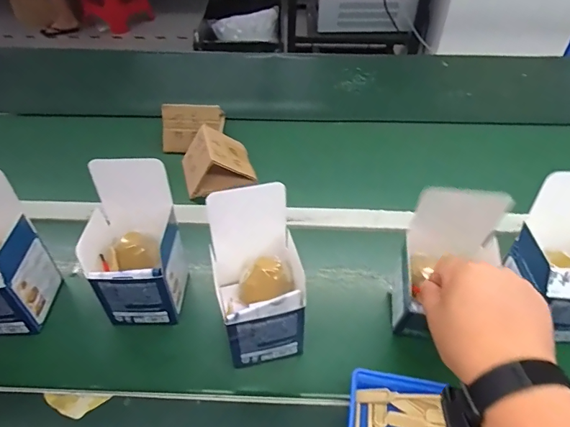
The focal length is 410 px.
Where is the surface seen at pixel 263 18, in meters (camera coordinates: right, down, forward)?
(-0.138, -1.267, 2.675)

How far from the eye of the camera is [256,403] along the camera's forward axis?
42.4cm

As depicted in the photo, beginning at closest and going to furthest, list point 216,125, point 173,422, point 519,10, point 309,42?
point 173,422
point 216,125
point 519,10
point 309,42

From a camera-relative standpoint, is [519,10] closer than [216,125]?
No

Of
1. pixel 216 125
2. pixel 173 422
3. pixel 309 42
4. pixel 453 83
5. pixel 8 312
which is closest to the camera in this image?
pixel 173 422

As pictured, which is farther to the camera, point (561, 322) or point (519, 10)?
point (519, 10)

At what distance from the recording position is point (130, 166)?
1.436 feet

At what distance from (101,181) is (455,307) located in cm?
36.6

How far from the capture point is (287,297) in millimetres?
410

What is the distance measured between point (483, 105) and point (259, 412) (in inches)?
31.16

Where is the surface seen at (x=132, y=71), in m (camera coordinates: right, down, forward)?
(-0.457, -0.425, 1.233)

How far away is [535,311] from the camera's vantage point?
31.3 centimetres

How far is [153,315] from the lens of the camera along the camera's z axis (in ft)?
1.588

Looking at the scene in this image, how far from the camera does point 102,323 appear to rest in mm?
574

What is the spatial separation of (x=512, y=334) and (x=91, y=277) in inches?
15.57

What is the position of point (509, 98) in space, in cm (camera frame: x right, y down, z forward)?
(48.1, -24.7, 88.2)

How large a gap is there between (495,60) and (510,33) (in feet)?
4.527

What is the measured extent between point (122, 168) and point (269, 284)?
7.81 inches

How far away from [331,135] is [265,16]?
218.2 centimetres

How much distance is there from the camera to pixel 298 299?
0.413 metres

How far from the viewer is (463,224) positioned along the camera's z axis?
1.279 feet

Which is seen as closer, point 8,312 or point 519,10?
point 8,312

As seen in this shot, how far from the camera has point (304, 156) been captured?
2.649 feet
